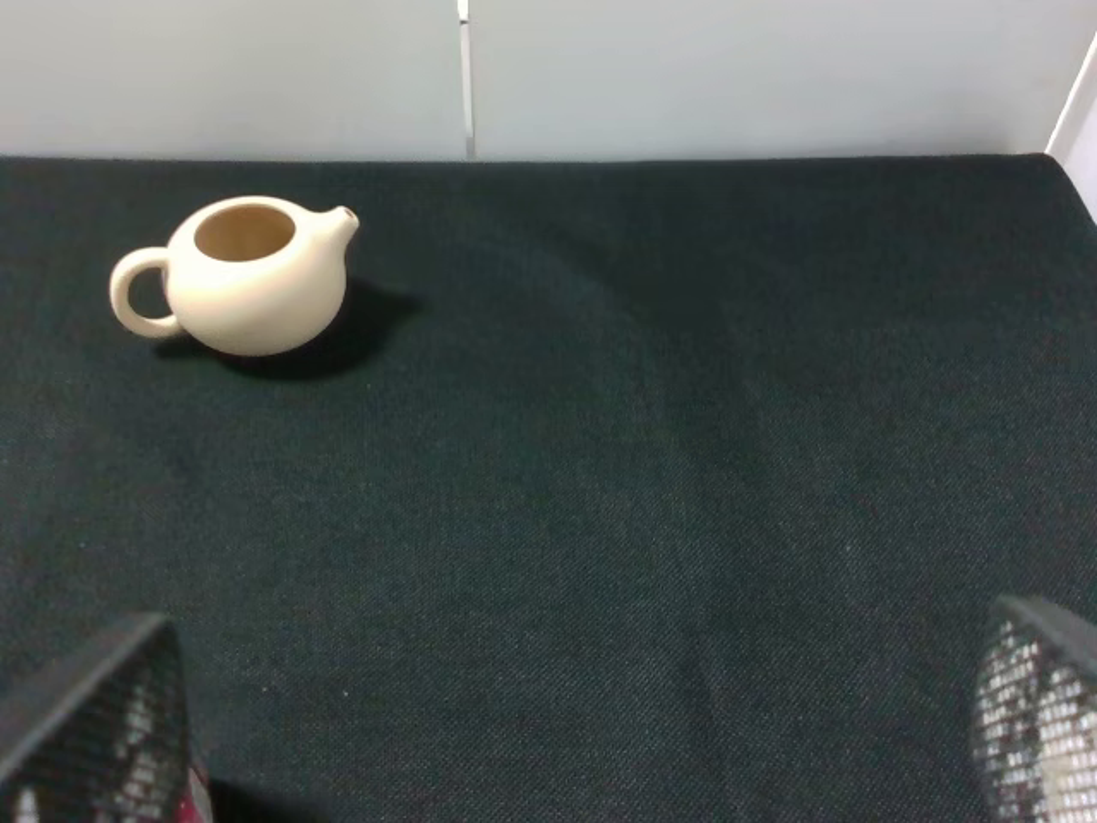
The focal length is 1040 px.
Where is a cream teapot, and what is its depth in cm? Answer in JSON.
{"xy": [247, 273], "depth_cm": 49.3}
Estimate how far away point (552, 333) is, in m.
0.553
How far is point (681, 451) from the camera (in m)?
0.499
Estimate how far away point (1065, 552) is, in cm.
46.5
